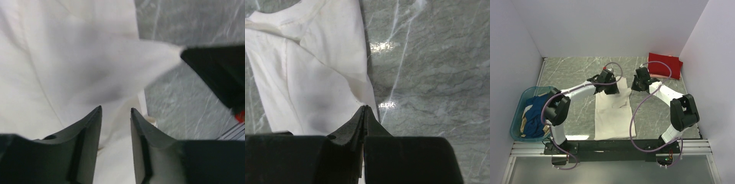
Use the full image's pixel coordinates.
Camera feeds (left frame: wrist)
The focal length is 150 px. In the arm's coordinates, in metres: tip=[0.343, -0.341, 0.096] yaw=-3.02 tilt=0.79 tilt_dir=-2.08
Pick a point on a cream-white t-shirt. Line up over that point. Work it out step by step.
Cream-white t-shirt: pixel (57, 57)
Spot straight below the gripper: (91, 93)
Error right in the picture: about -0.040 m
Error up in the picture: about 0.049 m
Picture right, in the arm's axes = (cos(yaw), sin(yaw)) = (cos(-3.02), sin(-3.02)) = (-0.993, -0.121)
Picture up, in the arm's axes = (-sin(yaw), cos(yaw)) = (0.121, -0.993)
Move = error right * picture right + error up * picture up = -0.040 * (-0.993, -0.121) + 0.049 * (0.121, -0.993) = (0.046, -0.044) m
Target = tip + move = (0.343, -0.341) + (0.046, -0.044) = (0.389, -0.385) m
Distance to move = sqrt(0.046^2 + (-0.044)^2) = 0.064 m
Lined up to begin with (within 0.02 m)? 0.064 >= 0.02, so no
